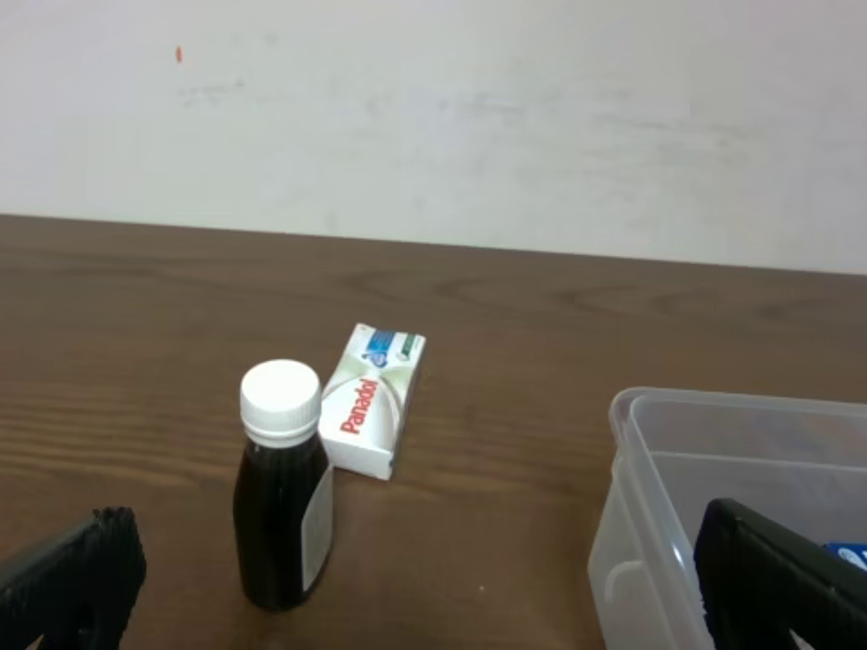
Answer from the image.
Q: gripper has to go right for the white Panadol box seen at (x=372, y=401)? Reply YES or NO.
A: NO
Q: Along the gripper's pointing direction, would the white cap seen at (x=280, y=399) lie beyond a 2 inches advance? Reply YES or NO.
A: YES
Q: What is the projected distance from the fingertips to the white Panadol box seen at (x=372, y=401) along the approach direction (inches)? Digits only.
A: 8.6
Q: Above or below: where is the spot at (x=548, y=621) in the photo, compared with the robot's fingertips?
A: below
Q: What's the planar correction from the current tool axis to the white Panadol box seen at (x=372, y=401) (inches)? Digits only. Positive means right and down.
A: (-0.7, 4.7)
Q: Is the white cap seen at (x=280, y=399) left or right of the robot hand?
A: left
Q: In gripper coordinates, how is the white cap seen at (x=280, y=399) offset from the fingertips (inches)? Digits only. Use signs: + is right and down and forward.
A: (-1.8, 1.8, 4.3)
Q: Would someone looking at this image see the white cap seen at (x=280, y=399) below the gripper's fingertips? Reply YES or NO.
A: NO
